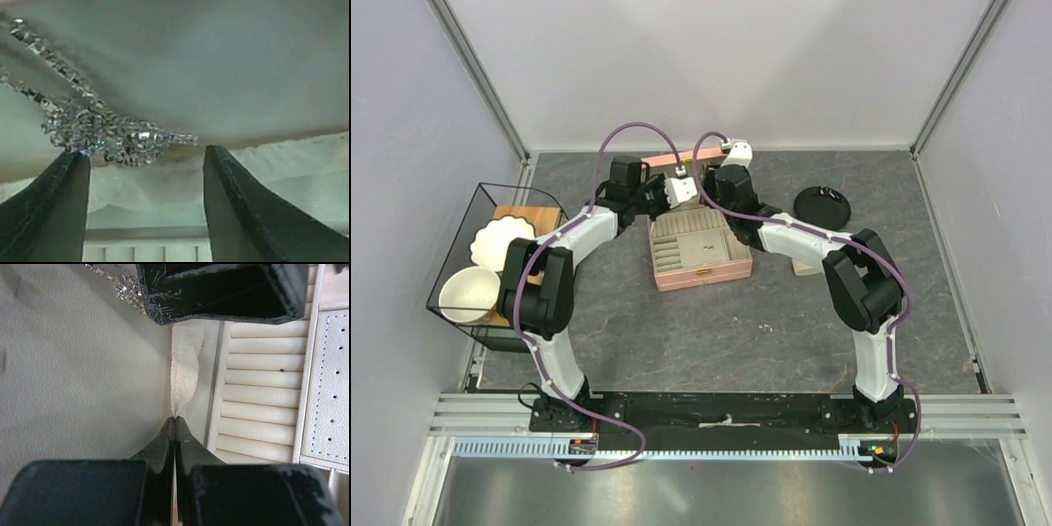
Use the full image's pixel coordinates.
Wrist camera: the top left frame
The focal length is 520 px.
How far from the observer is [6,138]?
182mm

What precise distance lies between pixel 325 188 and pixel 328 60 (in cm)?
7.3

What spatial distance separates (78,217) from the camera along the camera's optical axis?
12.8 centimetres

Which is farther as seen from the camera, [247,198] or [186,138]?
[186,138]

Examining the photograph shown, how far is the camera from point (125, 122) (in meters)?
0.169

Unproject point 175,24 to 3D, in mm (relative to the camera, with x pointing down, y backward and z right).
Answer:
(-25, -121, 0)

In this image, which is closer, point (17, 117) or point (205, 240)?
point (17, 117)

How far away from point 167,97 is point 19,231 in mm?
78

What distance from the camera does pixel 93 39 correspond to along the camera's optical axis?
0.416ft

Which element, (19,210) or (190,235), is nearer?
(19,210)

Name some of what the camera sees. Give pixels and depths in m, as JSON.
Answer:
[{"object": "jewelry", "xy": [97, 130], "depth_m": 0.167}]

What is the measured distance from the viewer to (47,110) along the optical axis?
0.159m

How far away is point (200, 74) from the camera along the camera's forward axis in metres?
0.144

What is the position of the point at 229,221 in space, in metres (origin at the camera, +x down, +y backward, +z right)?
(0.018, -0.107, 0.011)

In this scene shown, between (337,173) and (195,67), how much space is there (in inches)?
3.34

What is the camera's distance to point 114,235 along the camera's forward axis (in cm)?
21.8

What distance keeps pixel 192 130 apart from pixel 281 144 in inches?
1.30

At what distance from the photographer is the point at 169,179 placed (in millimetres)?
200
